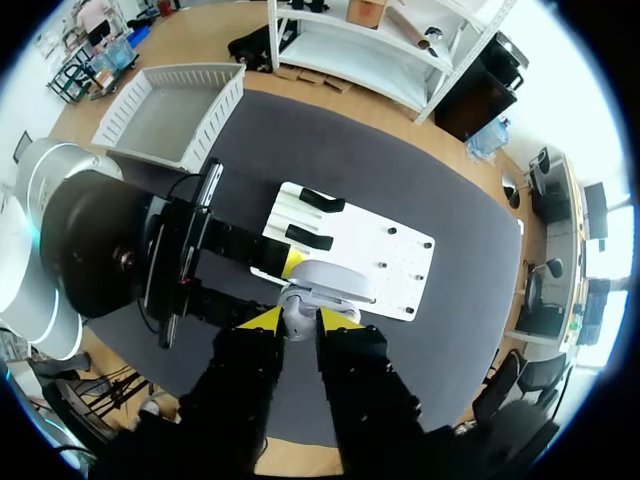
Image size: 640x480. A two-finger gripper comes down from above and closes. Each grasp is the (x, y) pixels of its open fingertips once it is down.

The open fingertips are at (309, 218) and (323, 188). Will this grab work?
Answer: Yes

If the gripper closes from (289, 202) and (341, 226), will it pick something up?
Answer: No

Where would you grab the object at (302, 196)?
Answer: [[316, 216], [324, 192]]

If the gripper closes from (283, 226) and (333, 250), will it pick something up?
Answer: Yes

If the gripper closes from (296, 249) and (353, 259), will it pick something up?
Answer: No

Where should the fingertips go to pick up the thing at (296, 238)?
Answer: [[303, 253], [312, 227]]

